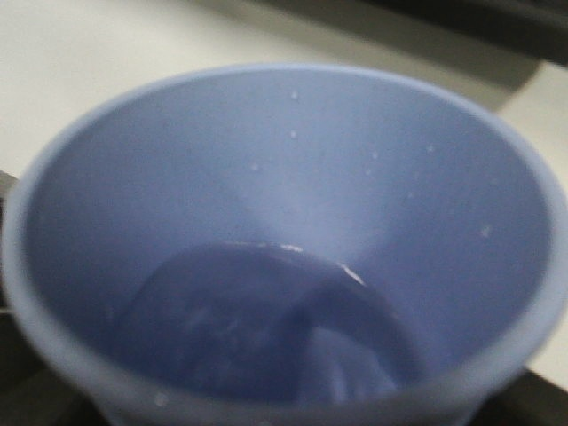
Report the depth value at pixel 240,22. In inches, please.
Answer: 15.4 inches
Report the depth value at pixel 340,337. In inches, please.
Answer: 4.2 inches
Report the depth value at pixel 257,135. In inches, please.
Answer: 4.9 inches
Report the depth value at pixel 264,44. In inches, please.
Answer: 15.5 inches
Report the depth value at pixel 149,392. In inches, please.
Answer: 1.7 inches
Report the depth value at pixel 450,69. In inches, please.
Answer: 13.9 inches
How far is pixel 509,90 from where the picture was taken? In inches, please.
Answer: 13.6 inches
